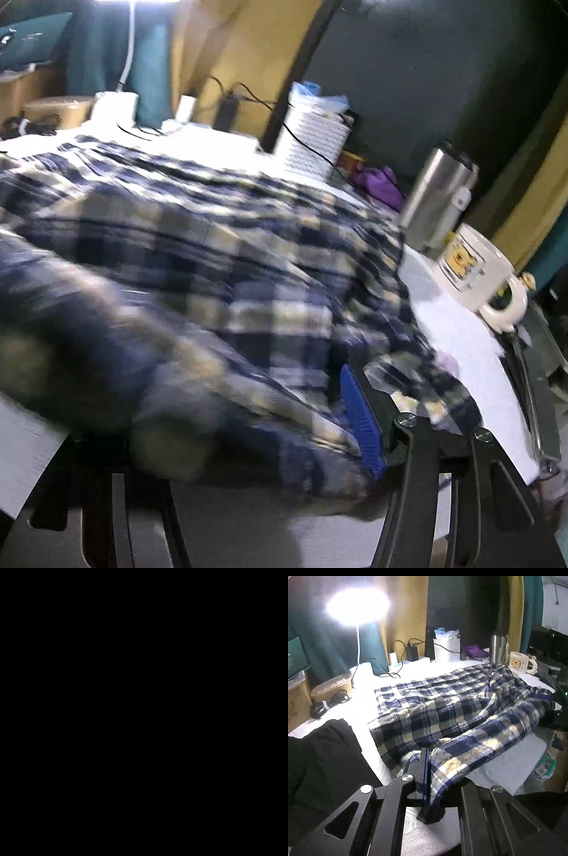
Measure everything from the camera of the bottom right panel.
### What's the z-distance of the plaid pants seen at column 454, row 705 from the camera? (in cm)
22.5 cm

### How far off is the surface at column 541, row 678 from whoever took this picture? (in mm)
403 mm

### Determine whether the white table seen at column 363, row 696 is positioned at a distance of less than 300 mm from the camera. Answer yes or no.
no

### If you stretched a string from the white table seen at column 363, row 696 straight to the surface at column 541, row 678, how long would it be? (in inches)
27.8 in

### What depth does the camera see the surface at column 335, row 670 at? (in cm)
39.5 cm

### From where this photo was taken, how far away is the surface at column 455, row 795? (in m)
0.071 m

